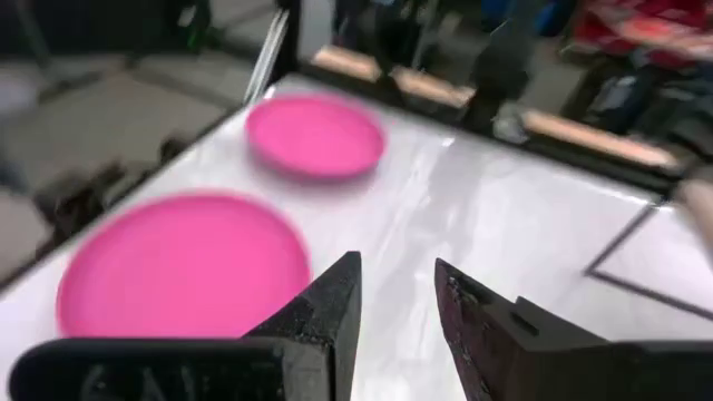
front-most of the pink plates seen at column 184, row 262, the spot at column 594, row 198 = the pink plates seen at column 184, row 262
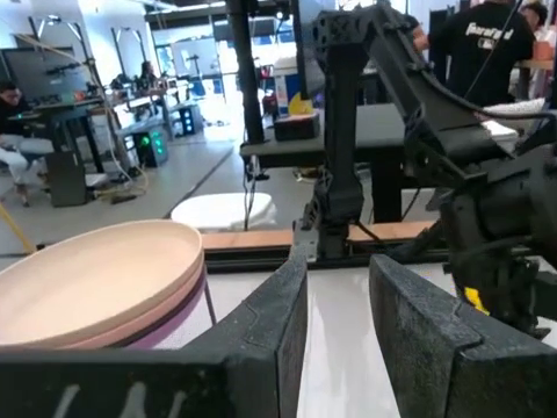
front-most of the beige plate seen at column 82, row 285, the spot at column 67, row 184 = the beige plate seen at column 82, row 285
